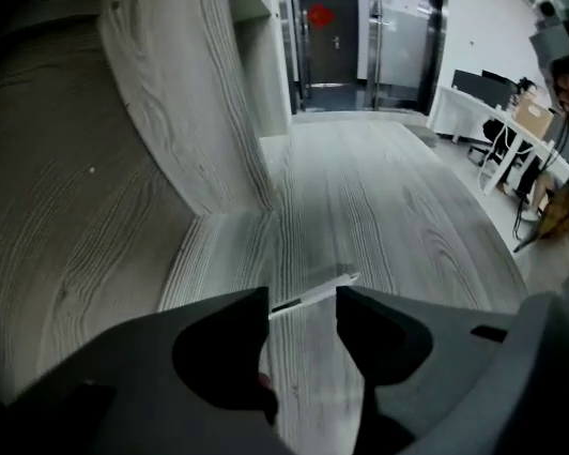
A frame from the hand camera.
* **pen pixel:** (x=323, y=291)
* **the spot at pixel (x=426, y=186) depth (m):** 0.177
* **farther target (the spot at pixel (x=255, y=282), the spot at pixel (x=252, y=156)):** spot at pixel (x=252, y=156)
